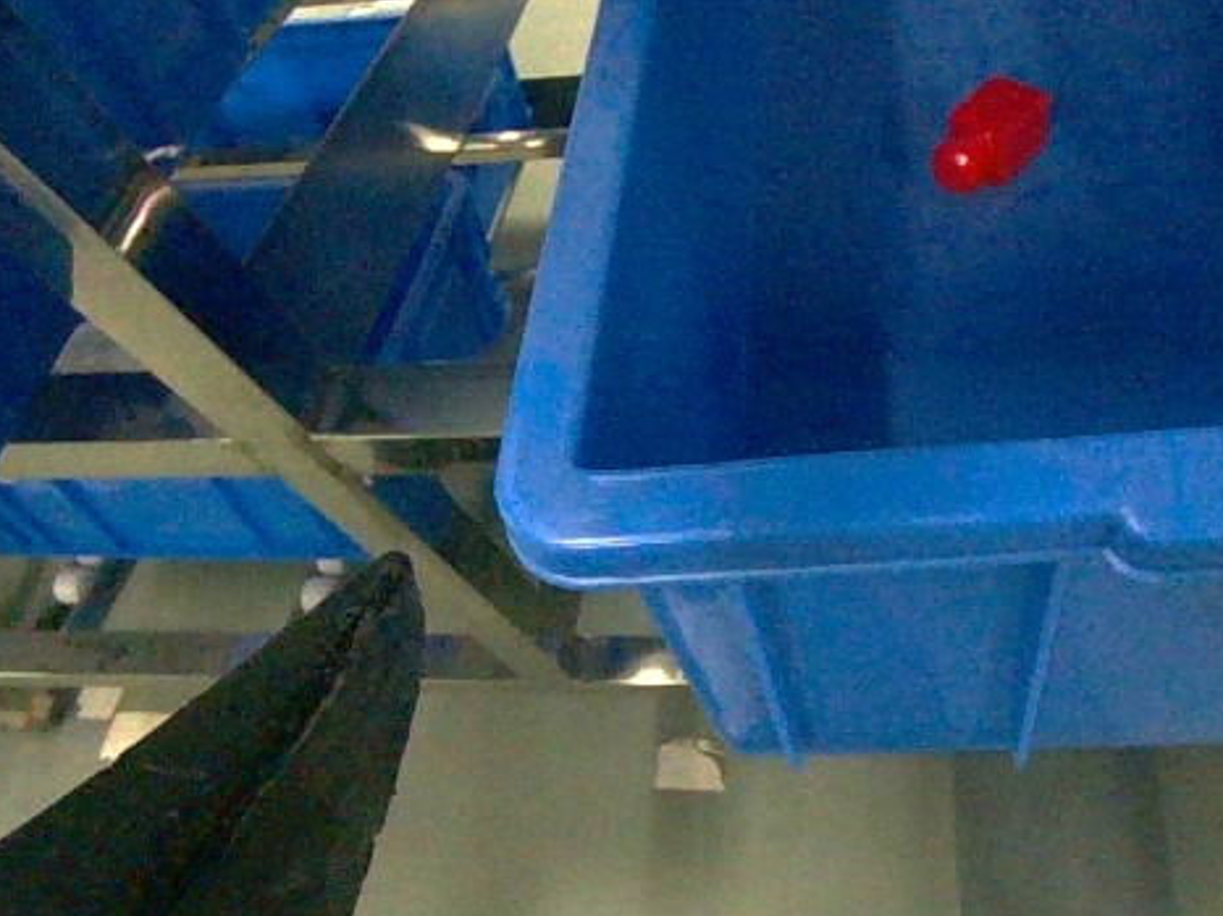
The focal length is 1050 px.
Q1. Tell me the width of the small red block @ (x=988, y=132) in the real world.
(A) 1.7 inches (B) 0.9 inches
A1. A

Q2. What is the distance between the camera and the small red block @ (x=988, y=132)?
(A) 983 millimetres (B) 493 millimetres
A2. B

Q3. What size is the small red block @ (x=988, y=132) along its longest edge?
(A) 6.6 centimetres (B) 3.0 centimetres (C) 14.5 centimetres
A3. A

